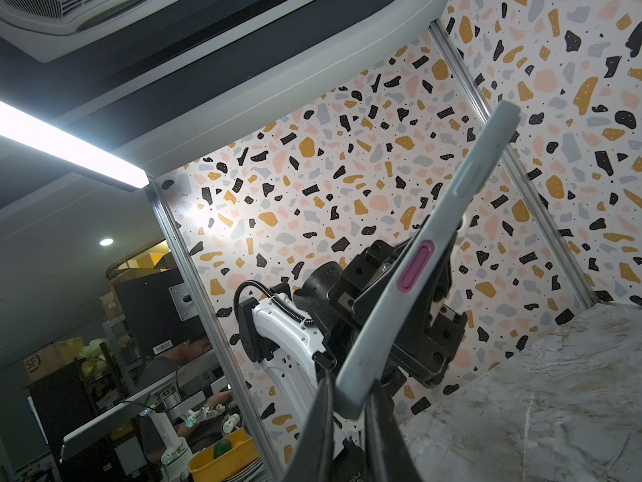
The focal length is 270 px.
1. Need to align with the pink side button seen at column 416, row 266: what's my horizontal and vertical correction?
(a) 2.5cm to the left, 3.6cm up
(b) 2.5cm to the left, 3.6cm down
(c) 2.5cm to the right, 3.6cm up
(d) 2.5cm to the right, 3.6cm down
(c)
2. How far ahead of the fingertips, in the direction they point, is the pink side button seen at column 416, row 266?
(a) 3.3cm
(b) 2.0cm
(c) 5.4cm
(b)
